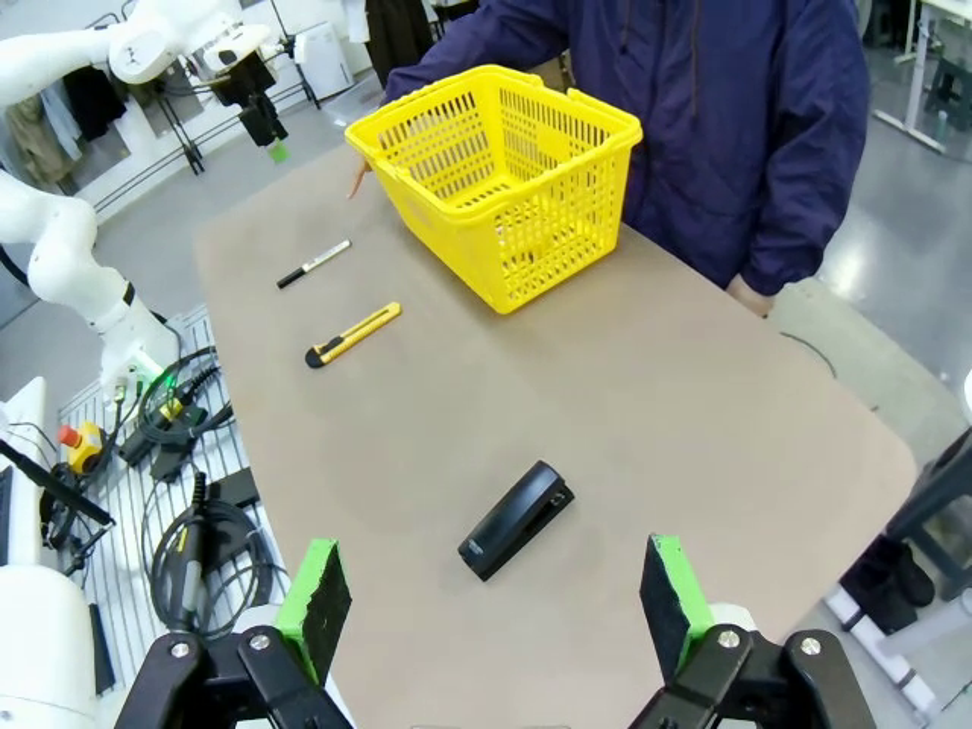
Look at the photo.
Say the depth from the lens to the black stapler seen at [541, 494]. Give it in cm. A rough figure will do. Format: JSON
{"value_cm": 47}
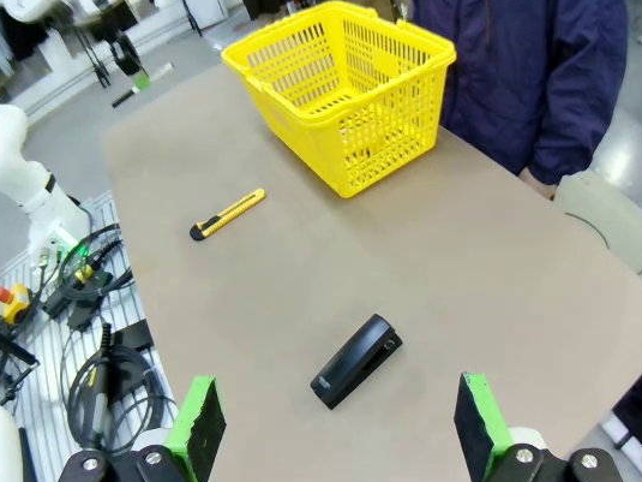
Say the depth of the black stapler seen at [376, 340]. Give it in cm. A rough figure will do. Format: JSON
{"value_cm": 47}
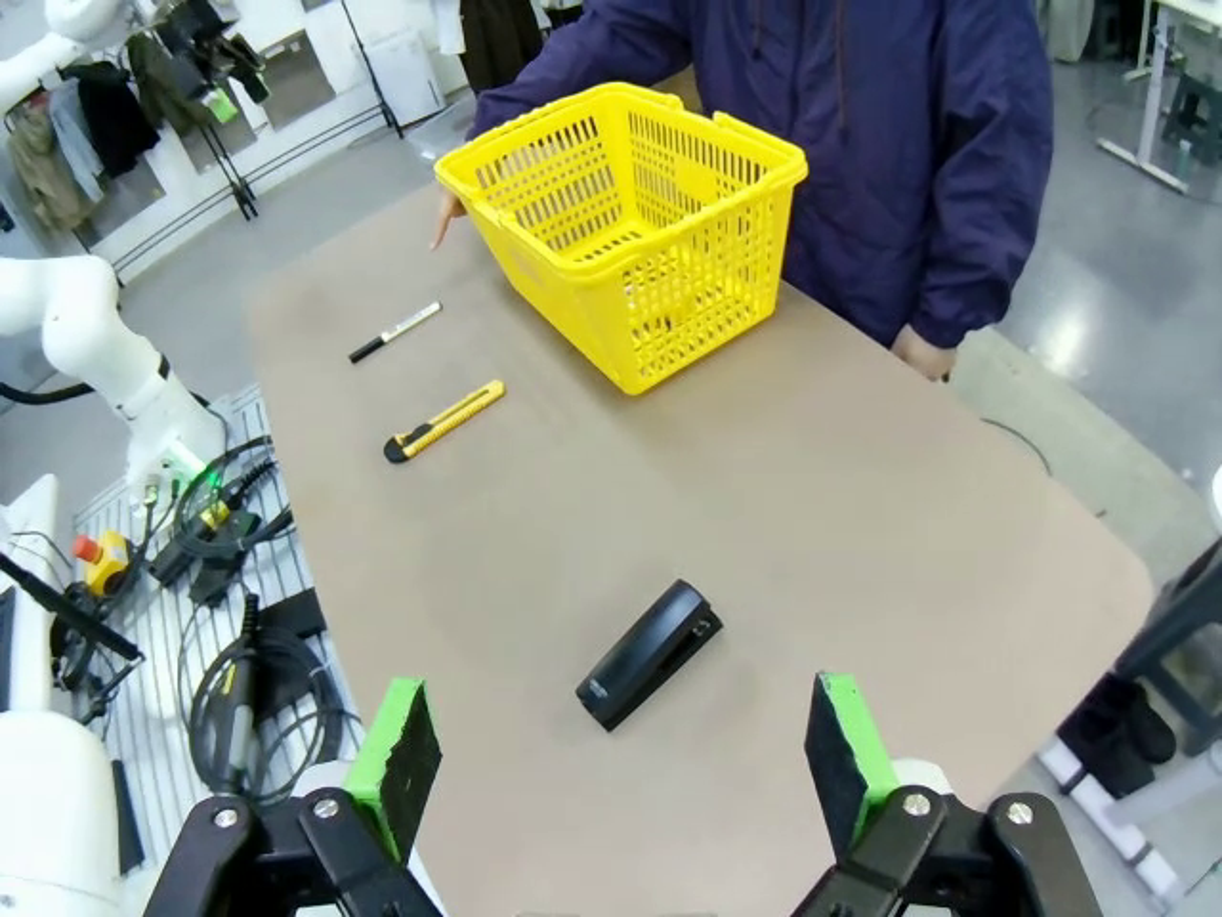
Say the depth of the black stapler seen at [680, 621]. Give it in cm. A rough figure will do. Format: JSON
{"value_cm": 47}
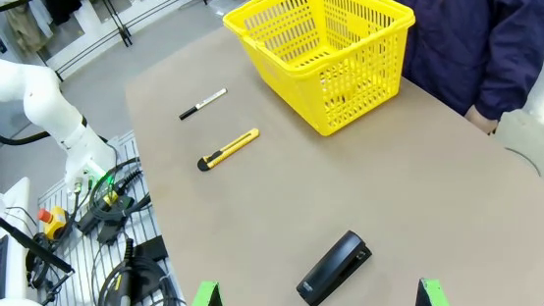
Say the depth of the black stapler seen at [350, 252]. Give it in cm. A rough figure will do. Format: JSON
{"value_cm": 47}
